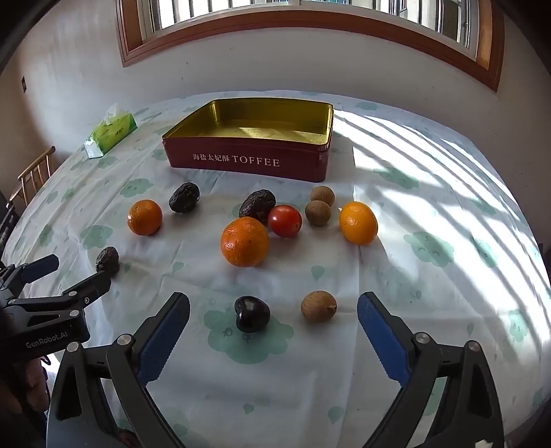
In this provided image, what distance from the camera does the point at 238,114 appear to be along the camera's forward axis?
1.159 feet

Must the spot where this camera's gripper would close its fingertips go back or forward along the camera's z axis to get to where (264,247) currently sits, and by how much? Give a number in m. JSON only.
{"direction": "forward", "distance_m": 0.038}

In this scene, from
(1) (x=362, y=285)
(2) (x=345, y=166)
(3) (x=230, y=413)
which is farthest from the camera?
(2) (x=345, y=166)

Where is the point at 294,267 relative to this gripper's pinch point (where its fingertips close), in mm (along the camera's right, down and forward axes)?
(16, -8, 51)

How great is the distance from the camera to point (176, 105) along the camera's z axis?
1.705 ft

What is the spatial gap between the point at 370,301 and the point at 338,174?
0.20 metres

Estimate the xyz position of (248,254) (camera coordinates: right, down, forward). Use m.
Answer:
(-0.019, 0.016, 0.160)

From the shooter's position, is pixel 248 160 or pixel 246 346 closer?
pixel 246 346

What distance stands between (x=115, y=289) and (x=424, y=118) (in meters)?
0.77

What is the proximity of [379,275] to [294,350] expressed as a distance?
98 millimetres

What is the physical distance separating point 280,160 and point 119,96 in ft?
3.66

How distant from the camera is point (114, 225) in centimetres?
22.2

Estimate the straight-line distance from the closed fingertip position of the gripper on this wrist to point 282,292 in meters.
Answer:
0.04

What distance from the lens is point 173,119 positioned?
44.2 centimetres

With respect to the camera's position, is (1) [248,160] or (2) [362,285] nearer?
(2) [362,285]

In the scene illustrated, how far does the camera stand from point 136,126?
0.43m

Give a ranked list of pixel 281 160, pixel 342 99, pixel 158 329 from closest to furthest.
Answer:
1. pixel 158 329
2. pixel 281 160
3. pixel 342 99

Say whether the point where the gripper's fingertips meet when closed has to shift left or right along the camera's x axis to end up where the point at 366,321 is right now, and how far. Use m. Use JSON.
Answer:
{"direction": "right", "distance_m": 0.045}

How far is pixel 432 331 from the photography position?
133 millimetres

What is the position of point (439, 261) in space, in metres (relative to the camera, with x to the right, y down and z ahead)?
(0.175, 0.029, 0.174)

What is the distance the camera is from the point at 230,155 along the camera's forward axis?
0.819 ft

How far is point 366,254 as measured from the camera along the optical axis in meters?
0.18

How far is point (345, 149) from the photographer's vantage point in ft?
0.99

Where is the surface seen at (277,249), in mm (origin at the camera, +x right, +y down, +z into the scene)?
(3, 14, 192)

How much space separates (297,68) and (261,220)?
64.0 centimetres

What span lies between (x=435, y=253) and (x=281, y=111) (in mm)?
330

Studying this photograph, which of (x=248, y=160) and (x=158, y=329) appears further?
(x=248, y=160)
